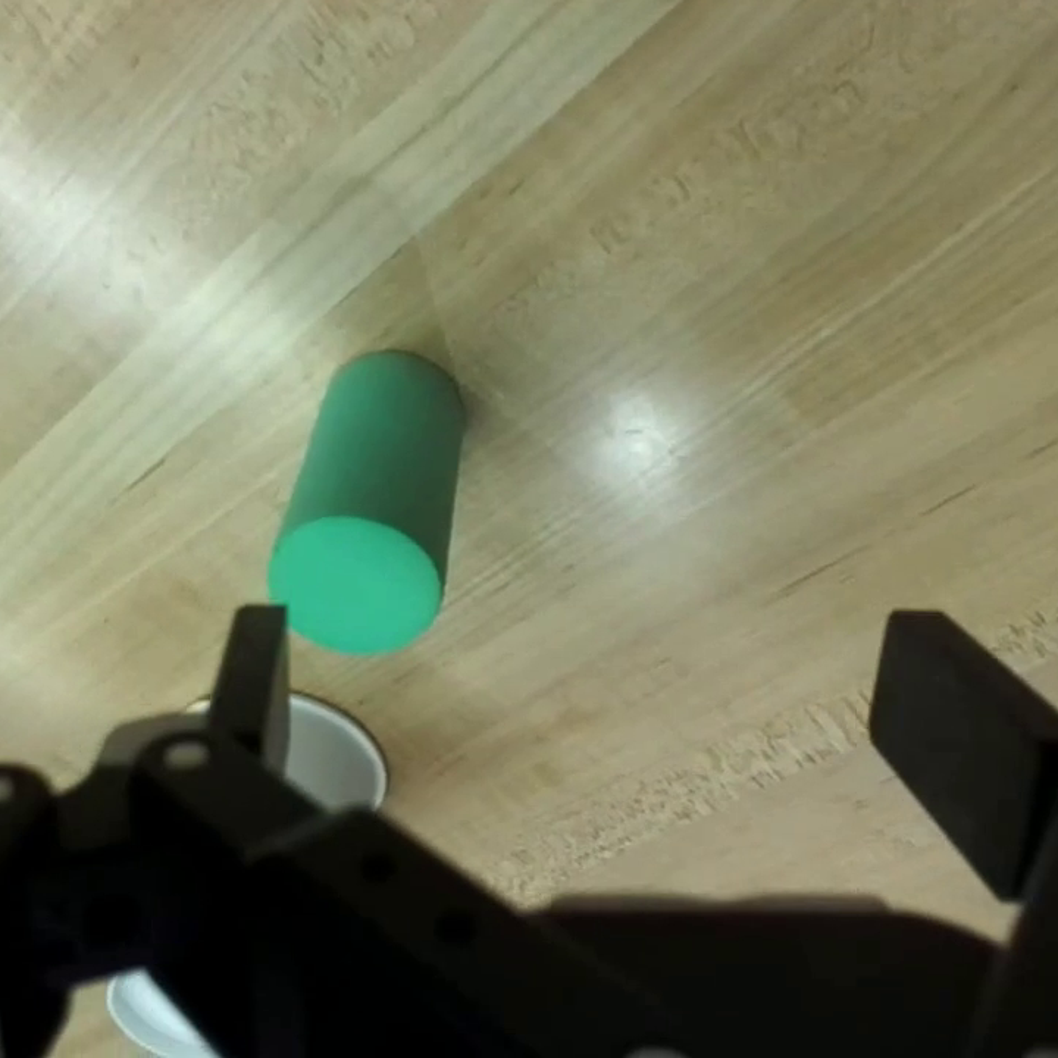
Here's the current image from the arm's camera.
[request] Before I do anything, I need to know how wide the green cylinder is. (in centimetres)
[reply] 3.5 centimetres
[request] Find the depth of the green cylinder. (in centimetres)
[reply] 21.4 centimetres
